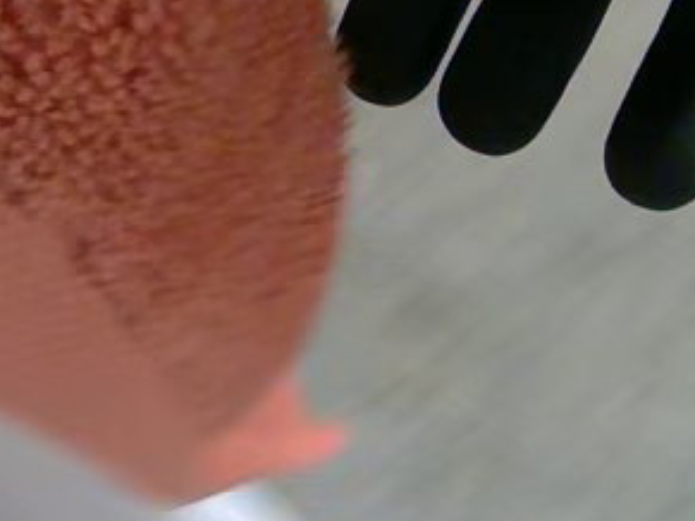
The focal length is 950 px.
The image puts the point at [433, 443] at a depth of 581 millimetres.
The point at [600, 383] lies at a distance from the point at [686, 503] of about 86 millimetres.
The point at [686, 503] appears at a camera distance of 561 millimetres.
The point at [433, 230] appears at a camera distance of 562 millimetres.
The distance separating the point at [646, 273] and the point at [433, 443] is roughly 163 millimetres.
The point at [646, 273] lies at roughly 546 millimetres from the camera.
